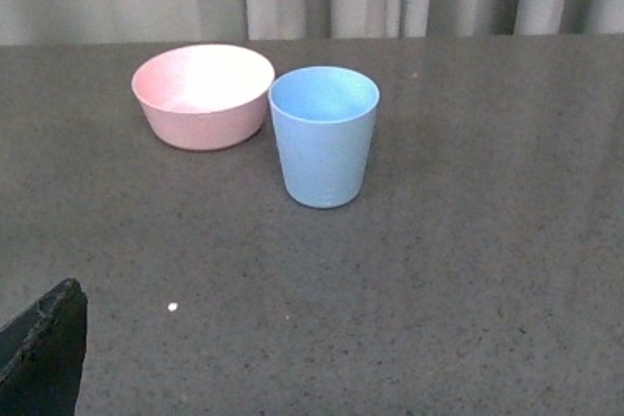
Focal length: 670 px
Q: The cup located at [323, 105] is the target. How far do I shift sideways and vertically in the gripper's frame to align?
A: right by 0.6 cm; down by 15.5 cm
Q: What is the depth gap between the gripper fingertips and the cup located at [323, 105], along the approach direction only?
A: 37.3 cm
